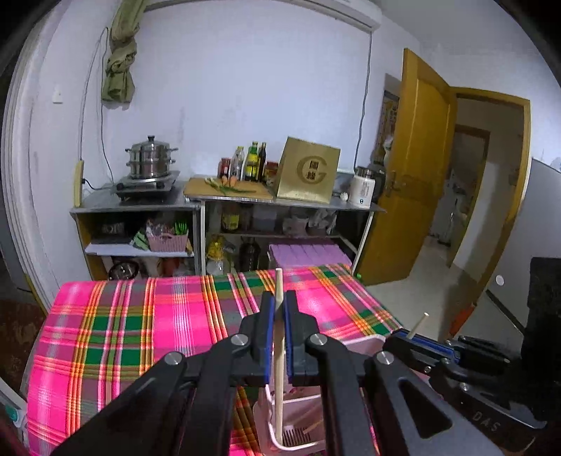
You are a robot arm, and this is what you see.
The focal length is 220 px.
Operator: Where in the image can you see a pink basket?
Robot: x=365, y=342
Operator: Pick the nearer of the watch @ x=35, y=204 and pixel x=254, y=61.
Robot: I can't see the watch here.
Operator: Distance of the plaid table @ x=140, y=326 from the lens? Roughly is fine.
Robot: 31 centimetres
